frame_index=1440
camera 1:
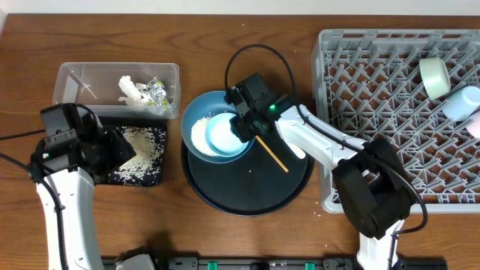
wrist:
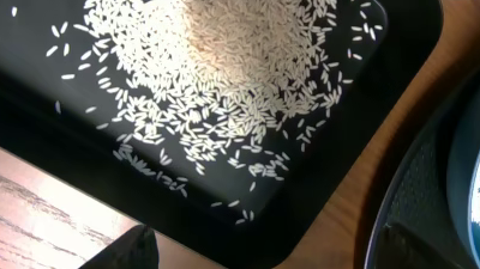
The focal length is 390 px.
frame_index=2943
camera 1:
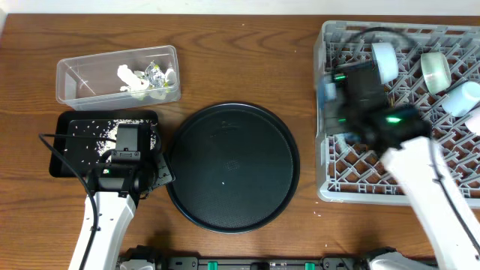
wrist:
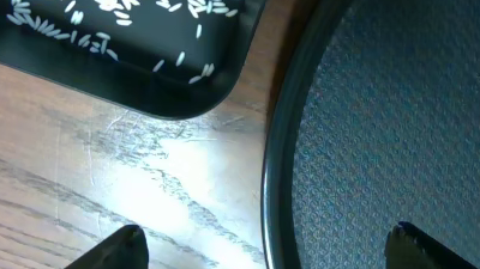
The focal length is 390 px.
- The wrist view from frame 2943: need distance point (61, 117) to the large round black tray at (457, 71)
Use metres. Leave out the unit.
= 0.196
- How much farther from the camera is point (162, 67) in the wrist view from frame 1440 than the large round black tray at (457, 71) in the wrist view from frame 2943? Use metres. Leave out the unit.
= 0.041
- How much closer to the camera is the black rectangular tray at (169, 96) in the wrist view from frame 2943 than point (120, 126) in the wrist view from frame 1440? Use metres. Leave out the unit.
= 0.049
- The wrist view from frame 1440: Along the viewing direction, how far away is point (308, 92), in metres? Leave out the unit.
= 0.243
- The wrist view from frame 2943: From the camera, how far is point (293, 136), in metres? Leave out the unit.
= 0.190
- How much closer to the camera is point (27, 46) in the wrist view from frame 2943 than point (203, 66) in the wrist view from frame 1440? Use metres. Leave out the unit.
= 0.057
